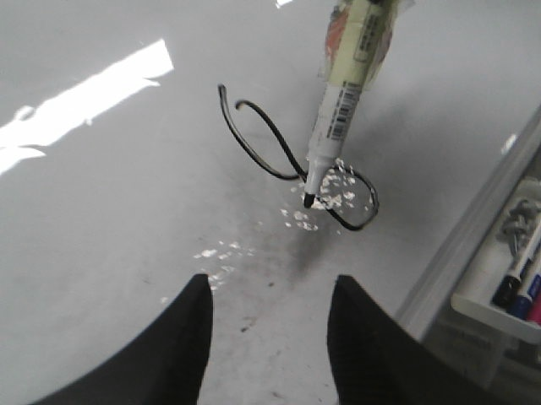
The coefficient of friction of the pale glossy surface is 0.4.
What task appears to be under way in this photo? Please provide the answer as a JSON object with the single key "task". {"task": "drawing or writing on a pale, glossy surface with a black-tipped marker"}
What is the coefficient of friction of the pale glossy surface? The coefficient of friction of the pale glossy surface is 0.4.
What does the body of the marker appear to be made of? Plastic
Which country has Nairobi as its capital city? Kenya
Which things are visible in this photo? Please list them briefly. Marker, black looping line, pale glossy surface, tray holding pens, dark gripper fingers
Give me the depth of the spot at pixel (34, 251). Answer in mm. 172 mm.
